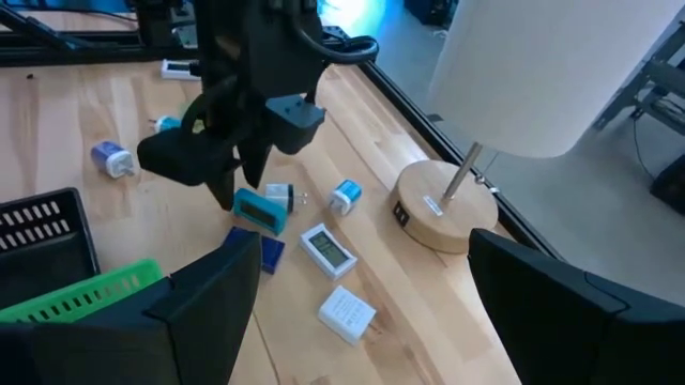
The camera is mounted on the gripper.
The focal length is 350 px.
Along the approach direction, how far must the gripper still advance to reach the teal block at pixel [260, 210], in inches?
around 10.3 in

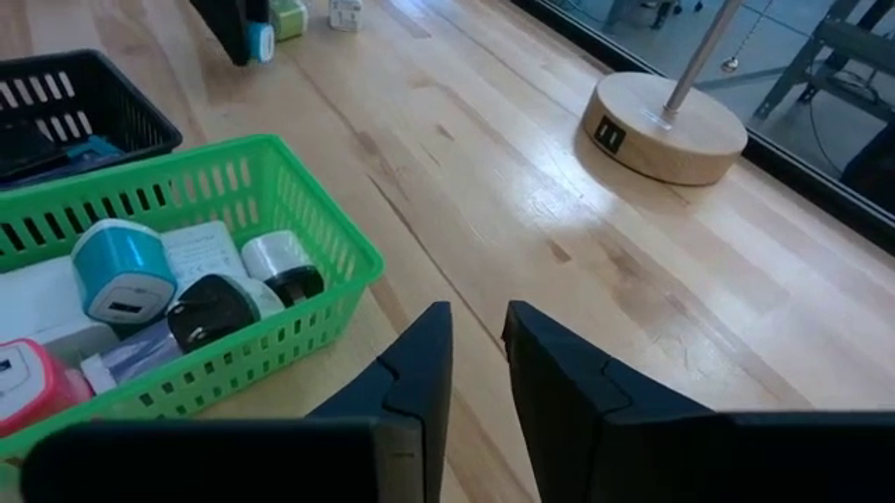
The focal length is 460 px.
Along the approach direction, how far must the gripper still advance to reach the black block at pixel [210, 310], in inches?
around 2.1 in

